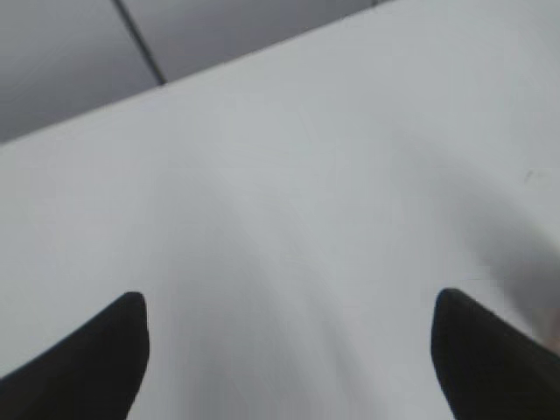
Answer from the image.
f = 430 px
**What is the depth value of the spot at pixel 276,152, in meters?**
Around 0.427m

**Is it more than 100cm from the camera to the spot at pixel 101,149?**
No

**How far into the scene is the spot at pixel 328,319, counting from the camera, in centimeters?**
Around 32.4cm

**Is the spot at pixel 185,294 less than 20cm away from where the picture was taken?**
No

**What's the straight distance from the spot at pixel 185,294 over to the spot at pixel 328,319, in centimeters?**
Around 11.8cm

